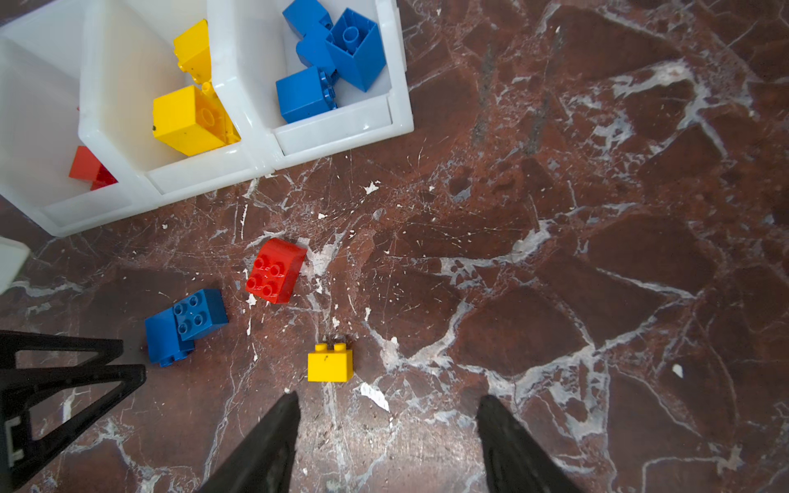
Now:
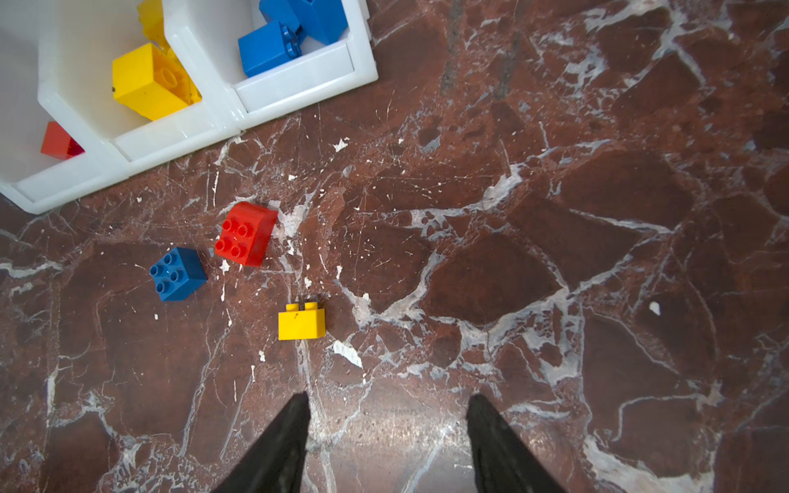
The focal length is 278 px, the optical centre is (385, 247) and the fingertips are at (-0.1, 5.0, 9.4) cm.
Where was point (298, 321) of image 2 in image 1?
[327, 364]
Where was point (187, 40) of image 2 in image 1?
[234, 87]
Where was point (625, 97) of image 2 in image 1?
[651, 164]
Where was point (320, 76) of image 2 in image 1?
[359, 126]
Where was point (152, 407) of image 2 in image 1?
[173, 438]
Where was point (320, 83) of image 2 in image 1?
[358, 132]
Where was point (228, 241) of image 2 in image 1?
[259, 279]
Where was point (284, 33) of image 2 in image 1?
[322, 78]
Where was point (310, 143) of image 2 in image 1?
[341, 183]
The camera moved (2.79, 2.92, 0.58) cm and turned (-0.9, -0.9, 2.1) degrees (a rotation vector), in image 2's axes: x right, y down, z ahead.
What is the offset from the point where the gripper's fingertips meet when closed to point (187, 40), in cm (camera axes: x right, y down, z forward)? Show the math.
Same point in image 1: (234, 87)
Lens distortion: small
With the camera's turn undone = (234, 87) rotated by (0.9, 0.9, -2.1) degrees = (232, 88)
Shift in y = 88 - 40 = 48 px
Pixels from centre = 88 - 247 = -159 px
Depth = (focal length * move down - pixels from centre * move ahead) / shift = (278 * 2.92 - (-159) * 0.58) / 48 = (811.76 - (-92.22)) / 48 = 903.98 / 48 = 18.8 cm
Right of the camera ~ -13.4 cm
Down from the camera ~ -13.2 cm
Offset = (right, down, depth) - fingertips = (-13.4, -13.2, 18.8) - (-0.1, 5.0, 9.4) = (-13.3, -18.2, 9.4) cm
Between the fingers? no
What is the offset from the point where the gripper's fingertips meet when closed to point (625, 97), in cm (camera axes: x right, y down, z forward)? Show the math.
Same point in image 1: (651, 164)
Lens distortion: small, but non-square pixels can throw off triangulation
Estimated depth ~ 19.0 cm
Right of the camera ~ 16.5 cm
Down from the camera ~ -9.6 cm
Offset = (right, down, depth) - fingertips = (16.5, -9.6, 19.0) - (-0.1, 5.0, 9.4) = (16.6, -14.6, 9.6) cm
Between the fingers? no
